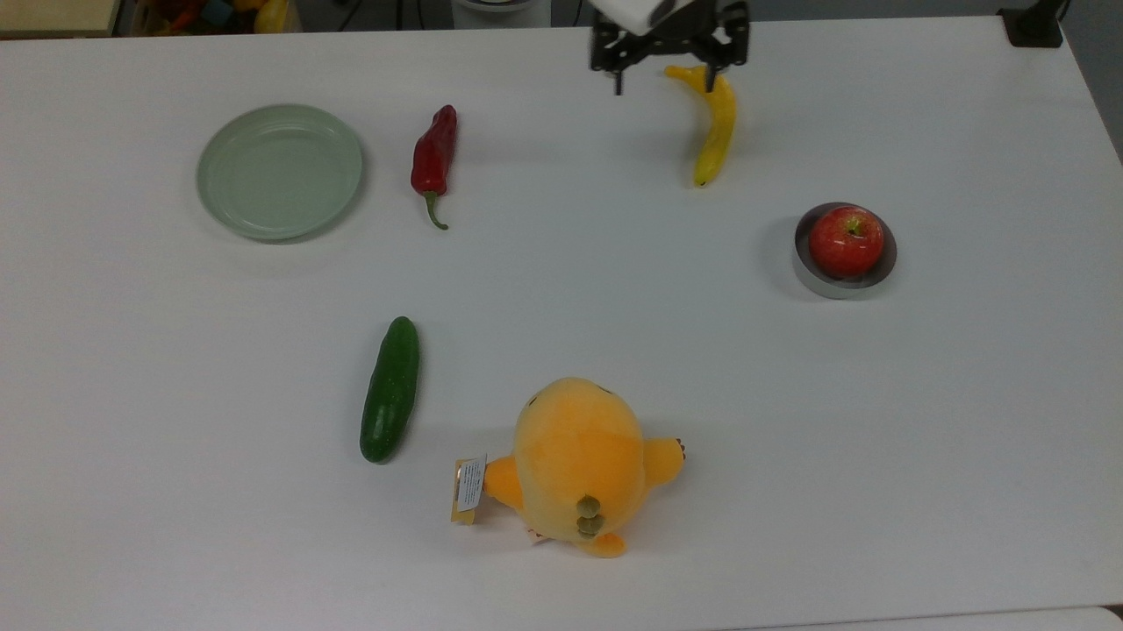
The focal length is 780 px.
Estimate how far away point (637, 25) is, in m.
0.619
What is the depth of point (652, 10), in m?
0.608
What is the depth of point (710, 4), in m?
0.670
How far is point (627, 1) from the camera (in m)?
0.611
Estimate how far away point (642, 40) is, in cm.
73.5
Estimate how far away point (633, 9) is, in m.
0.610
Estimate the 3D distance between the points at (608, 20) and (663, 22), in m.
0.064
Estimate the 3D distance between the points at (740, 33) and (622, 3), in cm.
16.4
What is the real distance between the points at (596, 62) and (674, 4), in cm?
14.5
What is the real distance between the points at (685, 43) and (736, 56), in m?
0.062
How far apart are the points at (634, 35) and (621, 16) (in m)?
0.111
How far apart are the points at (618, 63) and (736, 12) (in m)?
0.119
